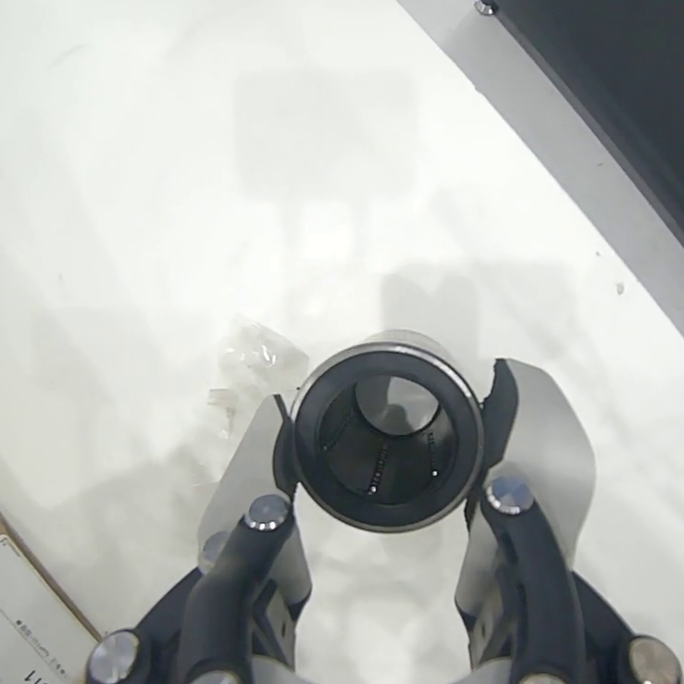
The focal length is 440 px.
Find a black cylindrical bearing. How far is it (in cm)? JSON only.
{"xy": [389, 440], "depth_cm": 14.4}
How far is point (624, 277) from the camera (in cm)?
15.9
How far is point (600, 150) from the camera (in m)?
0.66
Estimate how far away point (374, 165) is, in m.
0.16
